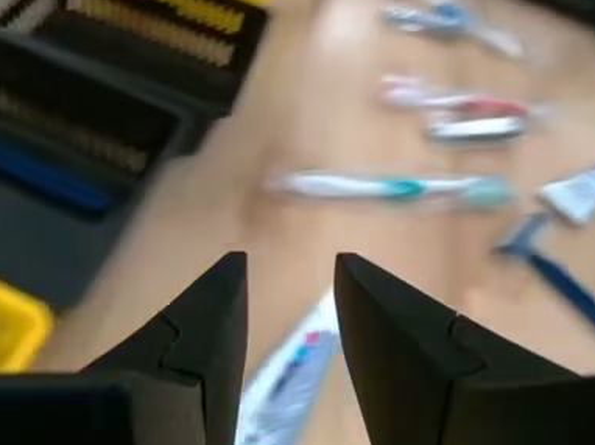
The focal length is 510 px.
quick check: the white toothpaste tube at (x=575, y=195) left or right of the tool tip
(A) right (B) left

(A)

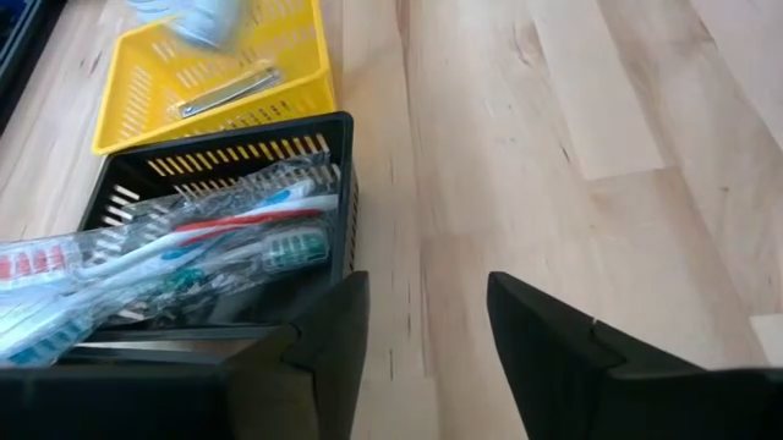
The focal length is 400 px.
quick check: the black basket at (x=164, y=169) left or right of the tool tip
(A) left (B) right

(A)

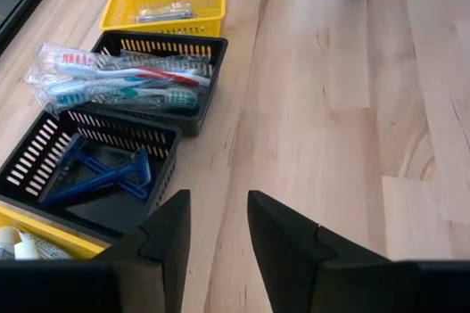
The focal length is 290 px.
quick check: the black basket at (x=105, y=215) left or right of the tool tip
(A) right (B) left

(B)

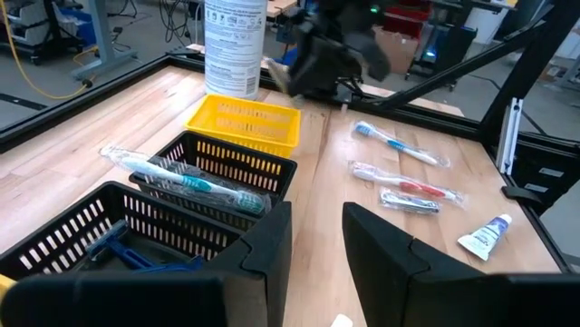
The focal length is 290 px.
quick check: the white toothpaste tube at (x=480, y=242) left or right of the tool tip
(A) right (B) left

(A)

